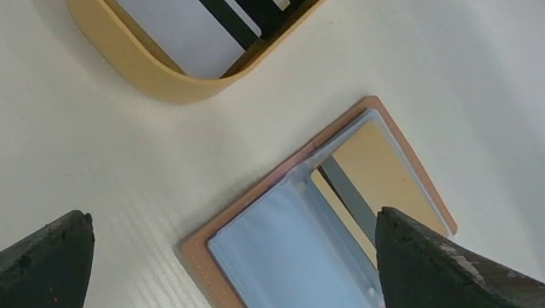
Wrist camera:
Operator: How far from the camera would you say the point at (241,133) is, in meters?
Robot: 0.273 meters
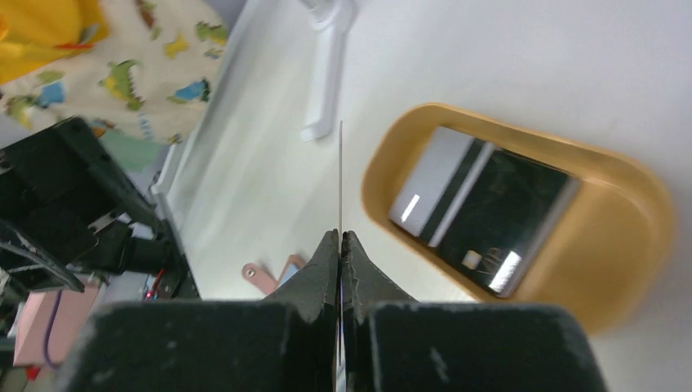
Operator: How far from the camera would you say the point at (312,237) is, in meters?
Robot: 0.379 meters
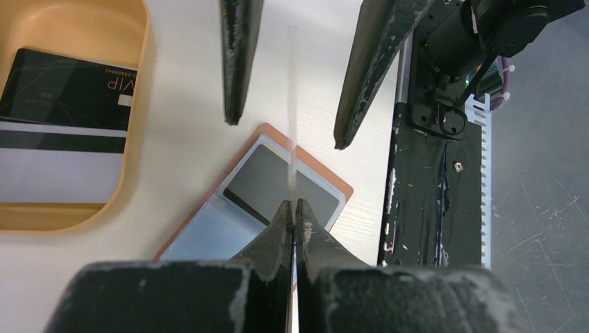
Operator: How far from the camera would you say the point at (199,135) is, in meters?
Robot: 0.253 meters
